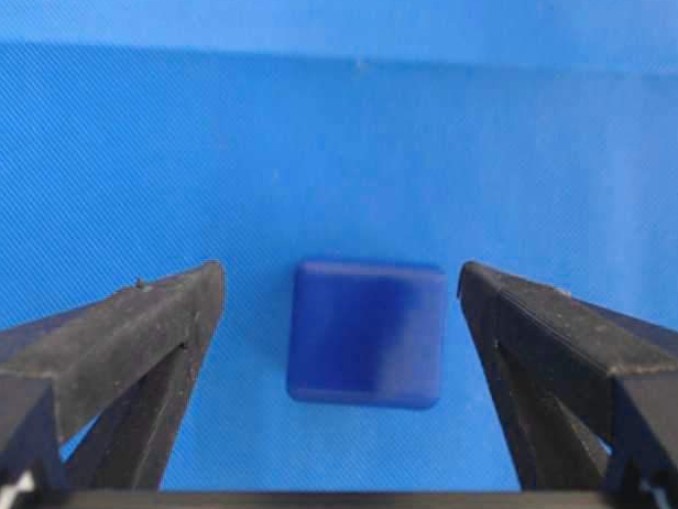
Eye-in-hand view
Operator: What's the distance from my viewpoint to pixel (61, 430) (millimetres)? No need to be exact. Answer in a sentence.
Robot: The depth of pixel (61, 430) is 92 millimetres.
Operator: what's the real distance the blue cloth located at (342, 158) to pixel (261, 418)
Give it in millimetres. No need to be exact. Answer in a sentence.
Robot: The segment joining the blue cloth located at (342, 158) and pixel (261, 418) has a length of 86 millimetres.
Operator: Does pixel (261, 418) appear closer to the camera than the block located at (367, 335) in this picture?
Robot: no
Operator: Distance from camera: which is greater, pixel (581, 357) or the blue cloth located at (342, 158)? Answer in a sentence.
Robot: Seen from the camera, of pixel (581, 357) and the blue cloth located at (342, 158) the further one is the blue cloth located at (342, 158).
